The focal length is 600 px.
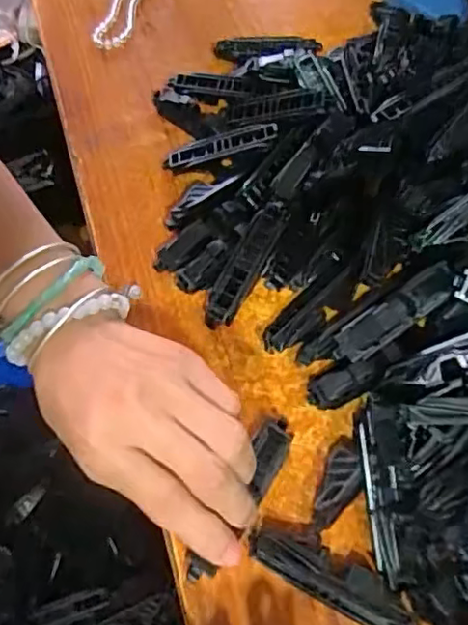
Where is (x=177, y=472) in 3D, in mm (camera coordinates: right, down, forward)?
(-25, 63, 268)

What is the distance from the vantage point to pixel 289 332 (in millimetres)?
343

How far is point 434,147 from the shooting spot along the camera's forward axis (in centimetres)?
34.8

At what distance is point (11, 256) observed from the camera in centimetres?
29.7

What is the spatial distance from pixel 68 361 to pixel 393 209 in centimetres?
20.2

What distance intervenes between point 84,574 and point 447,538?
0.451 m

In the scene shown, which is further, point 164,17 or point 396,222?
point 164,17

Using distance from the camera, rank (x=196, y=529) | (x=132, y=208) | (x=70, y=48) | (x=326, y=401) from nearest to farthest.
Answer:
(x=196, y=529), (x=326, y=401), (x=132, y=208), (x=70, y=48)

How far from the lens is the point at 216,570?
0.307 metres

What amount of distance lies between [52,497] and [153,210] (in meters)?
0.408

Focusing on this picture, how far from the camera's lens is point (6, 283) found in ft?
0.983

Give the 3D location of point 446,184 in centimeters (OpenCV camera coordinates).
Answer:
(12.3, -7.7, 34.9)

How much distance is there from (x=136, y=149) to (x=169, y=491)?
233 millimetres

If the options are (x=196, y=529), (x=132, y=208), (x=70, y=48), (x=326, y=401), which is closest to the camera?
(x=196, y=529)

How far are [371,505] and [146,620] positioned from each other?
42.3 cm

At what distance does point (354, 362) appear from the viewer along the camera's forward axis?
0.334 metres

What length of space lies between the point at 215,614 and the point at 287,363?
12.2 cm

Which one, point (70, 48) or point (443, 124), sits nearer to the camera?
point (443, 124)

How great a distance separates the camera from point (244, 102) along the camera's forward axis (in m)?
0.398

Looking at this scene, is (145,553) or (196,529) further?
(145,553)

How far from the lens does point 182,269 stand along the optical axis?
360 millimetres

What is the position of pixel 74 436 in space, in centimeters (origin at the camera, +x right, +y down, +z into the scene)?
(-6.7, 4.9, 26.3)

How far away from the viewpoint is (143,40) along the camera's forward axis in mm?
442
